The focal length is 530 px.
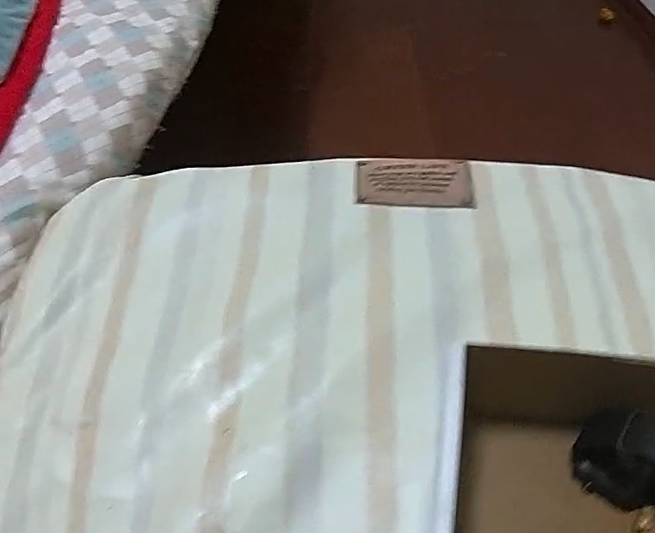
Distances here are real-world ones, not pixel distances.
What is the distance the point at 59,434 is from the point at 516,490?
0.248 m

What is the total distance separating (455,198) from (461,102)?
0.887 m

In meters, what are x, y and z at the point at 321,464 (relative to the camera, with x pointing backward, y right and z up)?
(-0.237, -0.003, -0.093)

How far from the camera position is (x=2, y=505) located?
0.789 ft

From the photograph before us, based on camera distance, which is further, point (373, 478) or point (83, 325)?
point (83, 325)

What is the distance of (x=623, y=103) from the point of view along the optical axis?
1.108 meters

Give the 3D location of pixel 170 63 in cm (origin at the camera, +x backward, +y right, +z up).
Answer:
(-53.7, -17.0, 23.1)

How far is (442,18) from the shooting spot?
1.379 m

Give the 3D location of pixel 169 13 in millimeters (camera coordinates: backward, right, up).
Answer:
(-581, -192, 322)

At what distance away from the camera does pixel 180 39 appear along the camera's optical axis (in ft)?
1.857

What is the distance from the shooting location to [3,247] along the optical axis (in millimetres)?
336

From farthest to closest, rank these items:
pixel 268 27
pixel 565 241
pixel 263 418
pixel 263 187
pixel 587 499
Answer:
pixel 268 27 > pixel 263 187 > pixel 565 241 > pixel 263 418 > pixel 587 499

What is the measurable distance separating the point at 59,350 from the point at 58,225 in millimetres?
114

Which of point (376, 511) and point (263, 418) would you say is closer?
point (376, 511)

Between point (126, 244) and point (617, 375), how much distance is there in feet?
0.984

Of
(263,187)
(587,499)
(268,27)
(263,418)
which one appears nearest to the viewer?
(587,499)

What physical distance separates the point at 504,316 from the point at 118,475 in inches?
8.83

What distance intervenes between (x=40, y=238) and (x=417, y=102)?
938mm

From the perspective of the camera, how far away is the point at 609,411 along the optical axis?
0.205 metres

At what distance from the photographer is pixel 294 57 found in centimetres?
130.4

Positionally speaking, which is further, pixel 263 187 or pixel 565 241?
pixel 263 187

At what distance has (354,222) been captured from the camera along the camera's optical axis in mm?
324

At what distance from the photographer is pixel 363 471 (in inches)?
9.19
